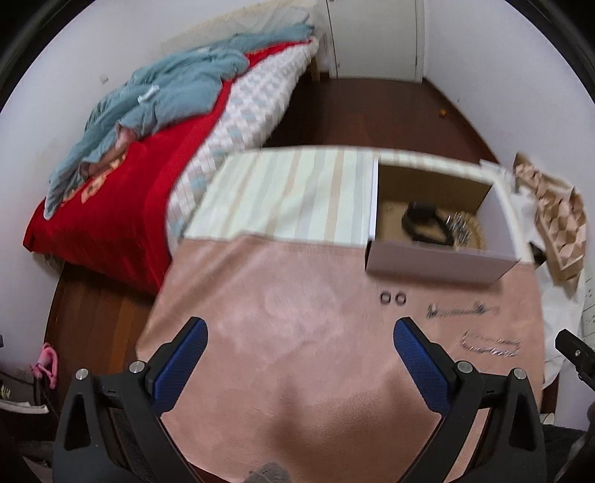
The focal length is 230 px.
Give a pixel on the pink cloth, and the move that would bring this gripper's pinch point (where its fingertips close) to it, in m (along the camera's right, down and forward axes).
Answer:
(297, 334), offset (-0.002, 0.055, 0.106)

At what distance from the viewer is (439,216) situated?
0.256 meters

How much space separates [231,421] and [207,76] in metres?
0.829

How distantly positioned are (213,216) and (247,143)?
0.752 ft

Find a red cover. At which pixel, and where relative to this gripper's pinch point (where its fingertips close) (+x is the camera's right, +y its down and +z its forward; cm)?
(123, 193), offset (-36.1, -15.4, 22.3)

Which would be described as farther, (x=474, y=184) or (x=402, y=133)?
(x=402, y=133)

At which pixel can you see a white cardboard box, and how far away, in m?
(439,260), 0.201 m

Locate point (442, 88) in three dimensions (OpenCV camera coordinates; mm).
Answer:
(1186, -1354, 1242)

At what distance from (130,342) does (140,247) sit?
2.125 feet

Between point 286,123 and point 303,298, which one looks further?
point 286,123

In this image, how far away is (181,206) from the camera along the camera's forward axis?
13.62 inches

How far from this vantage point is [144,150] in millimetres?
443

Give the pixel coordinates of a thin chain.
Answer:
(463,310)

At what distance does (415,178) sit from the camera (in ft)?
0.851

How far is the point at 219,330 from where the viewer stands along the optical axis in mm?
250

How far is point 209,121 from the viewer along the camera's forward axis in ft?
1.525

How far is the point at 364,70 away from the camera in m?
1.605

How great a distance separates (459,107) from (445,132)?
35.7 centimetres

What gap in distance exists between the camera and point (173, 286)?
28.9 cm

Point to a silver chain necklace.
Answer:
(488, 343)

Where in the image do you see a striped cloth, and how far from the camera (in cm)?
(290, 200), 32.0 cm

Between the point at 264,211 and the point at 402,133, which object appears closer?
the point at 264,211

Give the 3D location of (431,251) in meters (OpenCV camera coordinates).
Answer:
(0.126, -0.001, 0.192)
